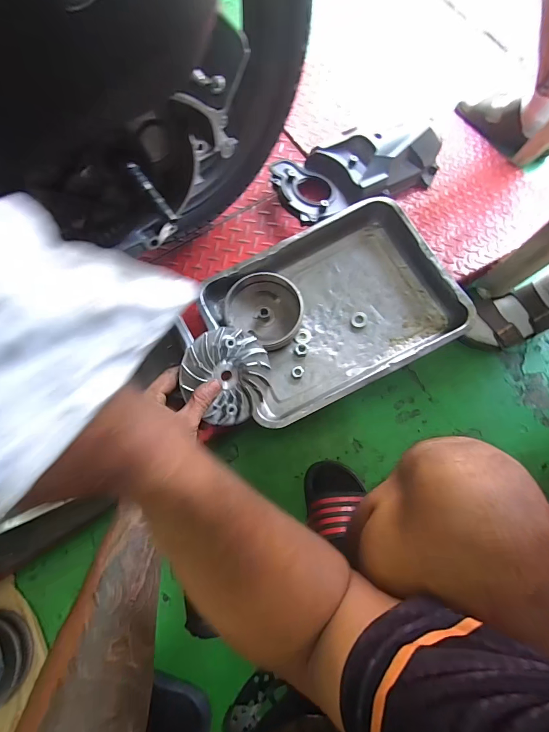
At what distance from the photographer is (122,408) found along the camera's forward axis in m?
0.142

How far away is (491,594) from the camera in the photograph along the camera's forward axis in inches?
8.70

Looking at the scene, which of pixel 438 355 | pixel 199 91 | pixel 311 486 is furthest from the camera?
pixel 438 355

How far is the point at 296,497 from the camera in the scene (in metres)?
0.666

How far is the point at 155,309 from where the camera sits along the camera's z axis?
13.9 centimetres

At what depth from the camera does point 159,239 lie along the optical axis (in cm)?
45.3

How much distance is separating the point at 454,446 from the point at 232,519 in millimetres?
187

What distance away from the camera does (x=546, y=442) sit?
671 millimetres

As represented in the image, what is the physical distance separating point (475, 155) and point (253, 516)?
1017mm

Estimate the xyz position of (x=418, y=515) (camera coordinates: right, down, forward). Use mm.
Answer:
(107, 111, 254)

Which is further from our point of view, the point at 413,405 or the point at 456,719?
the point at 413,405

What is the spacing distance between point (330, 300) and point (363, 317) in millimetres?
67

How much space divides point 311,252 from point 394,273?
15.4cm

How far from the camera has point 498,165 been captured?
33.26 inches

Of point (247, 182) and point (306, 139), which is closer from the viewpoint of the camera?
point (247, 182)

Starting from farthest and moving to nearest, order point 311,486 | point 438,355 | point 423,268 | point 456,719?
point 438,355
point 311,486
point 423,268
point 456,719

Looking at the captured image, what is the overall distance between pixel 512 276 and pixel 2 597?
114.6 cm

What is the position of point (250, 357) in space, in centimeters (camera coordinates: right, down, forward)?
(-3.0, -1.0, 42.6)

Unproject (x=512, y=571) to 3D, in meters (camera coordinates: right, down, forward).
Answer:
(0.151, 0.130, 0.217)

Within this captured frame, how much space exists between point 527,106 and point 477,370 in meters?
0.644

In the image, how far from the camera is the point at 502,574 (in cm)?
21.8

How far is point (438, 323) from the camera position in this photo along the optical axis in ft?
1.913

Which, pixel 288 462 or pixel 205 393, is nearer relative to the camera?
pixel 205 393
